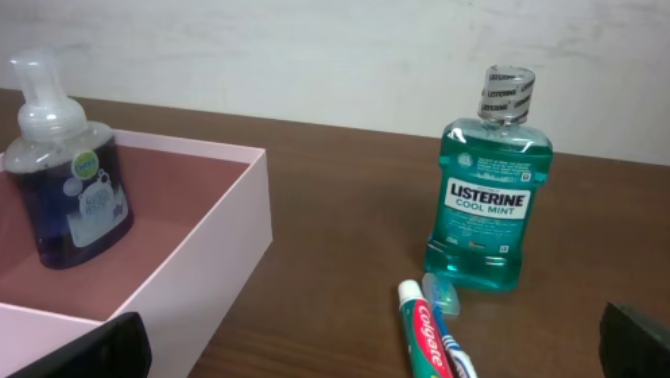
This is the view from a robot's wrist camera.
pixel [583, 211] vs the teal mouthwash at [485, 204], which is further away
pixel [583, 211]

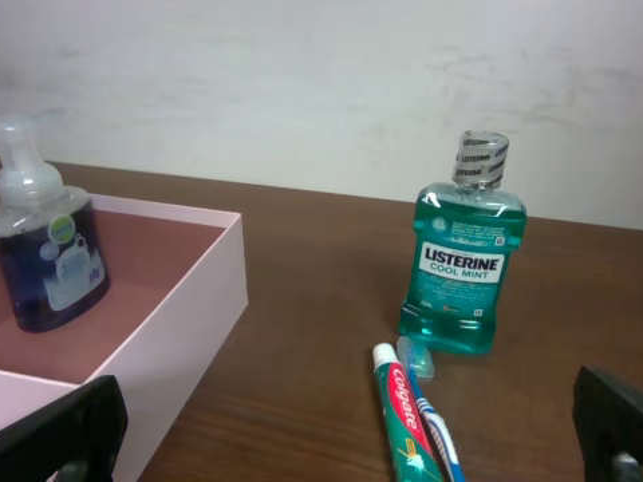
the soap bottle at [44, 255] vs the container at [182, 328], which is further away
the soap bottle

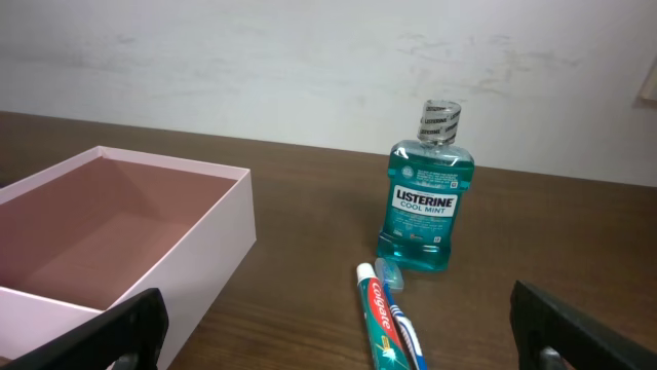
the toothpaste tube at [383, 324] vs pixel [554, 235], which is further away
pixel [554, 235]

